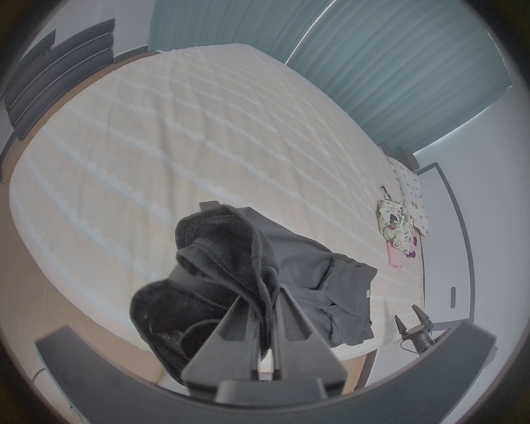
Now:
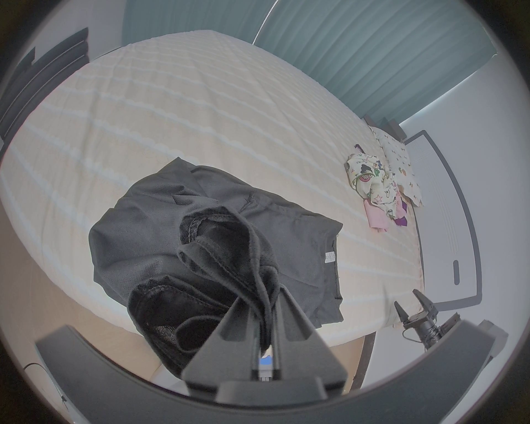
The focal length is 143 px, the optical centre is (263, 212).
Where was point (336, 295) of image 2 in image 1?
[369, 320]
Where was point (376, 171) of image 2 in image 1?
[399, 218]
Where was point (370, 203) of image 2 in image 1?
[392, 245]
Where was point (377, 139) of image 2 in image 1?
[394, 171]
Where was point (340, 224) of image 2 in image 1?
[376, 270]
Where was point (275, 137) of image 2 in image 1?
[336, 196]
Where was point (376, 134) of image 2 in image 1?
[393, 166]
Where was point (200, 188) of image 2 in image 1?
[308, 260]
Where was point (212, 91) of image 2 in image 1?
[286, 141]
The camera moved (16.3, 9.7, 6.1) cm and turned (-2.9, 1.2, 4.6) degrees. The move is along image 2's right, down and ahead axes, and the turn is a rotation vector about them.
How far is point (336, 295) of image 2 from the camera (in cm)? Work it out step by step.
Same point in image 1: (369, 320)
Lens distortion: too large to triangulate
Estimated depth ~ 24.1 cm
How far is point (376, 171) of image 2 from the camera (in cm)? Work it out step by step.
Same point in image 1: (399, 218)
Lens distortion: too large to triangulate
Estimated depth ~ 39.1 cm
